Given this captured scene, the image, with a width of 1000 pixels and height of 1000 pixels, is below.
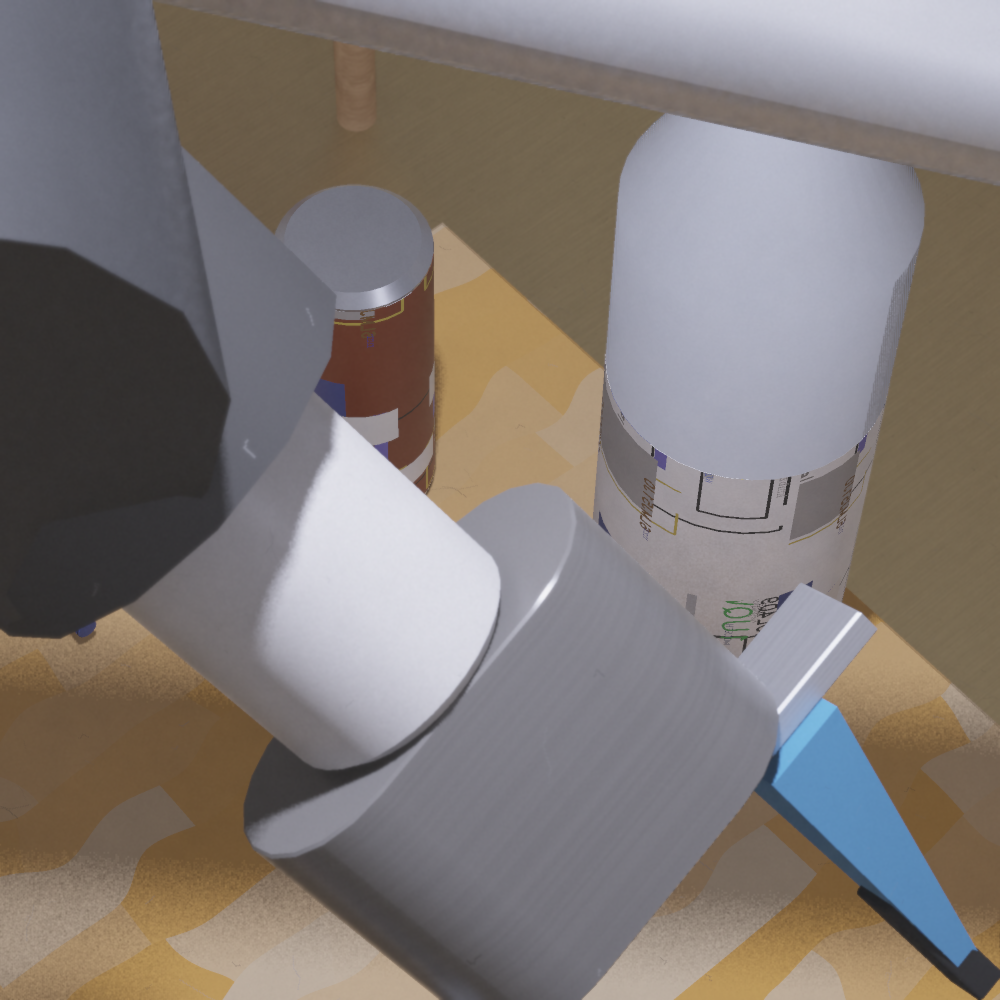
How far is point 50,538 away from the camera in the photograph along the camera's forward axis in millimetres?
438

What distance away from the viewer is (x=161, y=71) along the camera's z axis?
45.1 cm

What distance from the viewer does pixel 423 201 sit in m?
1.968

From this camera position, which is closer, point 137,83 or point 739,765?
point 137,83

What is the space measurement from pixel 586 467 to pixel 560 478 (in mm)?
11

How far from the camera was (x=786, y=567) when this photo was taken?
0.908m

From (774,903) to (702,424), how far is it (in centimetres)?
19.4

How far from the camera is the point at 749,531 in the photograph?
88.6 centimetres

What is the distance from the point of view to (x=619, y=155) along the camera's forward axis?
1.994 meters

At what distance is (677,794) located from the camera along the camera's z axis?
509mm

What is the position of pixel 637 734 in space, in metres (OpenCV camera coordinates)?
(0.024, 0.041, 0.503)

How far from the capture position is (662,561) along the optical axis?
913 millimetres

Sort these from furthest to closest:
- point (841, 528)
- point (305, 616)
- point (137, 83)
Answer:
point (841, 528), point (305, 616), point (137, 83)

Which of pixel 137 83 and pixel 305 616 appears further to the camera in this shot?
pixel 305 616

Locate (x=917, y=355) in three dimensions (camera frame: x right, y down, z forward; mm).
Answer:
(277, -96, 1901)

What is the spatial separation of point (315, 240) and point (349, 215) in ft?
0.050

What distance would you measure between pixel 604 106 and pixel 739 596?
1144 mm

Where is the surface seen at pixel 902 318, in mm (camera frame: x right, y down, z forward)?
(118, -53, 842)

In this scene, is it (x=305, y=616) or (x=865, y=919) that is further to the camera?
(x=865, y=919)

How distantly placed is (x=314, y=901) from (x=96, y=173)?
0.581m

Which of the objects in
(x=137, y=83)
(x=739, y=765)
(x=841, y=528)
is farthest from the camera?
(x=841, y=528)

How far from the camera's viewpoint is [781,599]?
924mm

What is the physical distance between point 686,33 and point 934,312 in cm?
141.2
